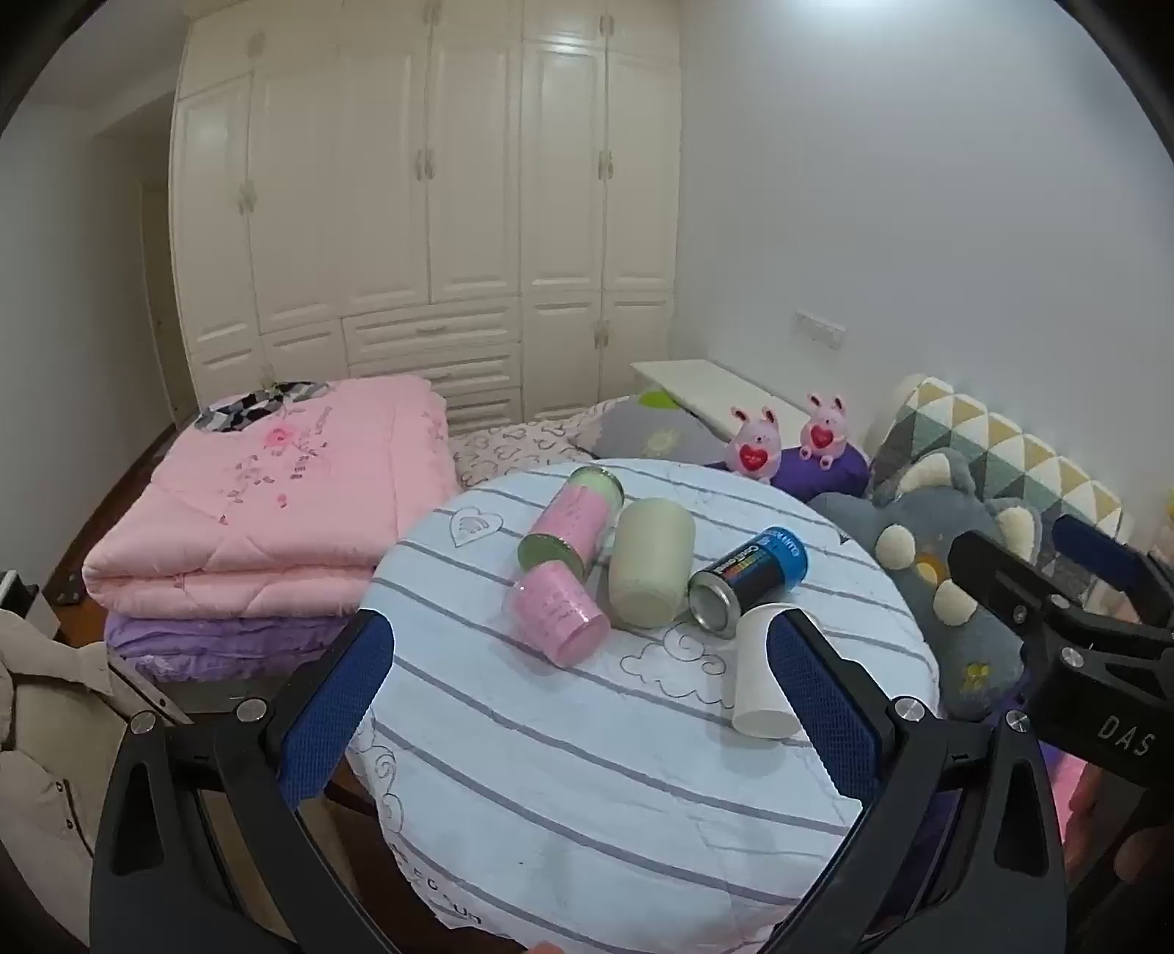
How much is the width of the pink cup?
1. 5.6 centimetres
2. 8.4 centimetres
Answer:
2
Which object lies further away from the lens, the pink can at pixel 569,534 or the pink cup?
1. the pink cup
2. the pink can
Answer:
2
